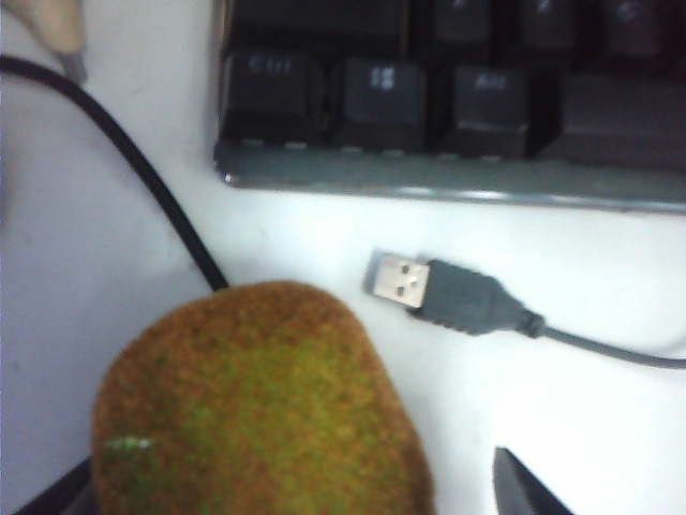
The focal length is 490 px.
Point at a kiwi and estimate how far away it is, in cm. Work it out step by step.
Pixel: (258, 402)
Edges: (97, 398), (398, 398)
Size in the image = 398 - 97 = 301 px
Real size: about 5.1 cm
Depth = focal length * real size / size in the image = 490 * 5.1 / 301 = 8.3 cm
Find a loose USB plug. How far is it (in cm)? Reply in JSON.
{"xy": [429, 291], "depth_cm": 12.3}
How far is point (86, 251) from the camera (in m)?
0.122
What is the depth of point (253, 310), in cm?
8.4
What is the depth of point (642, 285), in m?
0.135
